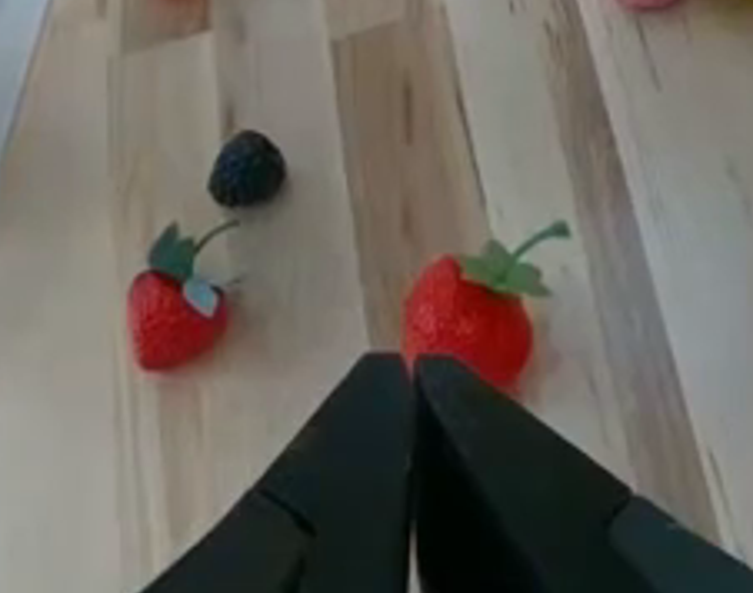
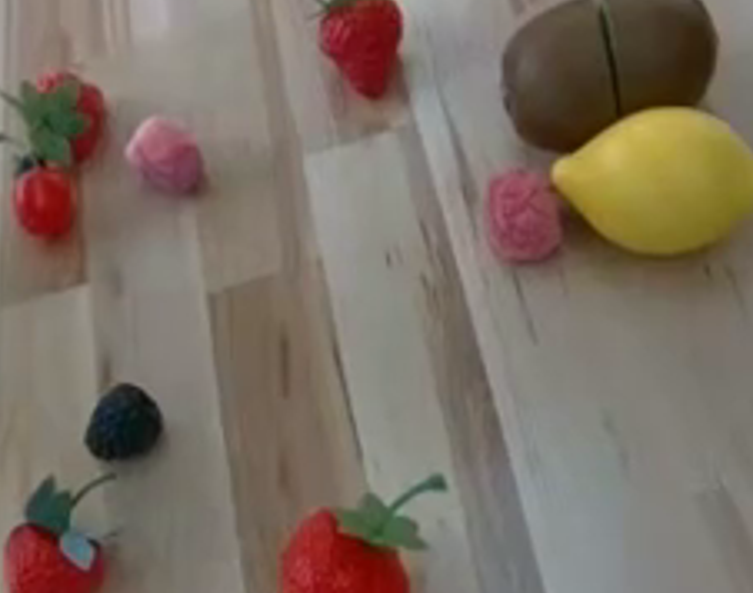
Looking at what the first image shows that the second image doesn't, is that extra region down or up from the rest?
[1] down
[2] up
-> [1]
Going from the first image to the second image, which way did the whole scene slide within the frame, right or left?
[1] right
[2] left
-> [2]
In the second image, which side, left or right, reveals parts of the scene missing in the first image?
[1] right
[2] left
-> [1]
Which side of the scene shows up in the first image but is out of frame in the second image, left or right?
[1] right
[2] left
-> [2]
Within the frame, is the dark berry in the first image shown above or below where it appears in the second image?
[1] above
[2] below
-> [1]
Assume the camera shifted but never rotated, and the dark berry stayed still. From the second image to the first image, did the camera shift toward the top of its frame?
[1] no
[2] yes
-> [1]
